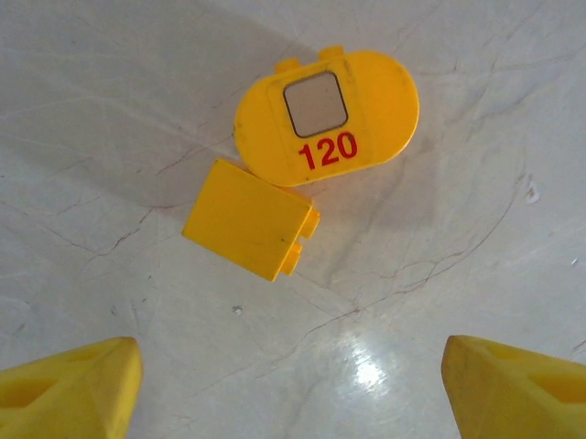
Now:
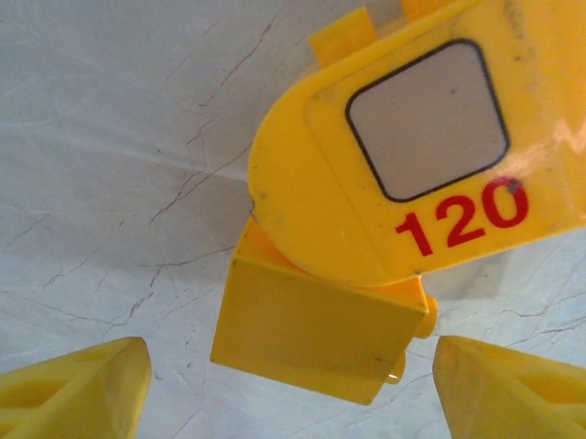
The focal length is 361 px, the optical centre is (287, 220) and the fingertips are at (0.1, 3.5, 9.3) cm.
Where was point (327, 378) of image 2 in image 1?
[249, 253]
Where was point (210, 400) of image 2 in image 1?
[150, 341]
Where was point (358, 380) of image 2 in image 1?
[268, 257]
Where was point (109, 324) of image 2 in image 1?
[94, 253]
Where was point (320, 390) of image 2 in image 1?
[243, 264]
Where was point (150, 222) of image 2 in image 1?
[157, 173]
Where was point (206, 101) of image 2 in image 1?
[216, 105]
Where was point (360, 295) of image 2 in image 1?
[277, 190]
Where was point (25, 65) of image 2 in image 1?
[121, 68]
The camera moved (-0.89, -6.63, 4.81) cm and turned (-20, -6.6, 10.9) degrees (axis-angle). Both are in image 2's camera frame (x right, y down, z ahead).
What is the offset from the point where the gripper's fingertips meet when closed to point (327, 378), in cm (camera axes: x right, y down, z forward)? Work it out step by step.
Match in image 1: (249, 253)
Lens distortion: small
With the camera's turn undone = (249, 253) rotated by (20, 6.6, -10.9) degrees = (285, 128)
Parallax in y = 128 - 378 = -250 px
Pixels from centre = 128 - 220 = -92 px
Depth = (focal length * move down - pixels from centre * move ahead) / parallax = (361 * (-6.63) - (-92) * 4.81) / (-250) = (-2393.43 - (-442.52)) / (-250) = -1950.91 / (-250) = 7.8 cm
Right of the camera = (x - centre x) * depth / focal length = (327 - 287) * 7.8 / 361 = 0.9 cm
Down from the camera = (y - centre y) * depth / focal length = (378 - 220) * 7.8 / 361 = 3.4 cm
From the fingertips = (right, down, depth) - fingertips = (0.9, 3.4, 7.8) - (0.1, 3.5, 9.3) = (0.8, -0.1, -1.5) cm
Between the fingers? yes
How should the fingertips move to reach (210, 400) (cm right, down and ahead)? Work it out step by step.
Match in image 1: (150, 341)
Lens distortion: small
With the camera's turn undone = (150, 341) rotated by (20, 6.6, -10.9) degrees = (214, 227)
Parallax in y = 227 - 400 = -173 px
Pixels from centre = 227 - 220 = 7 px
Depth = (focal length * move down - pixels from centre * move ahead) / parallax = (361 * (-6.63) - 7 * 4.81) / (-173) = (-2393.43 - 33.67) / (-173) = -2427.1 / (-173) = 14.0 cm
Right of the camera = (x - centre x) * depth / focal length = (210 - 287) * 14.0 / 361 = -3.0 cm
Down from the camera = (y - centre y) * depth / focal length = (400 - 220) * 14.0 / 361 = 7.0 cm
From the fingertips = (right, down, depth) - fingertips = (-3.0, 7.0, 14.0) - (0.1, 3.5, 9.3) = (-3.1, 3.5, 4.7) cm
Between the fingers? no
